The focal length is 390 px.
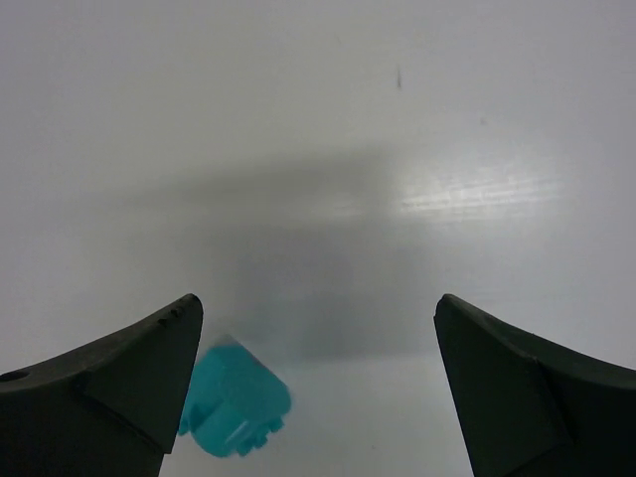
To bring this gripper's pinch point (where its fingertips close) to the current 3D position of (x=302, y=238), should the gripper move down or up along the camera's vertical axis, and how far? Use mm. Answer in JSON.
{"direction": "up", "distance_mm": 25}

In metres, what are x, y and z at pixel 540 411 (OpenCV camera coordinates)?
(0.043, 0.034, 0.077)

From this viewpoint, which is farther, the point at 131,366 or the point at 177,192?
the point at 177,192

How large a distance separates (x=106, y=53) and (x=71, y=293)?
0.171 metres

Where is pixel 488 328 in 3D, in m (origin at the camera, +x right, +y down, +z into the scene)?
(0.044, 0.023, 0.103)

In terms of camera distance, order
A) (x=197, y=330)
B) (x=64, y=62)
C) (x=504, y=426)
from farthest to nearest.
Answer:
(x=64, y=62)
(x=197, y=330)
(x=504, y=426)

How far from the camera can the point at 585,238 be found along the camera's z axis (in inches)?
9.44

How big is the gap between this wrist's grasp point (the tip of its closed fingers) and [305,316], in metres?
0.120

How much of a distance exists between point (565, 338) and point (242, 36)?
0.284 m

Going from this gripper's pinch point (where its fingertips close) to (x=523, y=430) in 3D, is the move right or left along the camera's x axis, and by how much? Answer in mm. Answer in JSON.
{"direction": "right", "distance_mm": 45}

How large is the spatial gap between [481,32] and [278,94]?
0.425ft

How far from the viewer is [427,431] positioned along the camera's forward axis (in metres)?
0.264

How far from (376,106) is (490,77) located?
0.233ft

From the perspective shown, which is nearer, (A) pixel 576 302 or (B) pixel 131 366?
(B) pixel 131 366

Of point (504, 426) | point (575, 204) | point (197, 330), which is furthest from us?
point (575, 204)

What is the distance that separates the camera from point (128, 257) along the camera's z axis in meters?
0.275

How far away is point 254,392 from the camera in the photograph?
24.2cm

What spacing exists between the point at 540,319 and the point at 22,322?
368 millimetres

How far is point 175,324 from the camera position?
120mm

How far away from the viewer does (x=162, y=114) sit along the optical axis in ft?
0.857

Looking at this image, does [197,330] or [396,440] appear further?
[396,440]

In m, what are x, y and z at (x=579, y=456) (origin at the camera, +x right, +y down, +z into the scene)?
(0.044, 0.037, 0.066)

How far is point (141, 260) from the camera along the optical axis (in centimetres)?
27.4

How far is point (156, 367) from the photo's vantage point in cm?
10.6

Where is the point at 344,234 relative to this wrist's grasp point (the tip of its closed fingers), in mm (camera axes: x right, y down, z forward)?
(16, -28, 107)

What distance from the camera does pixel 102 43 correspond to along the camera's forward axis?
0.856 feet

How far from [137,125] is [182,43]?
0.062 m
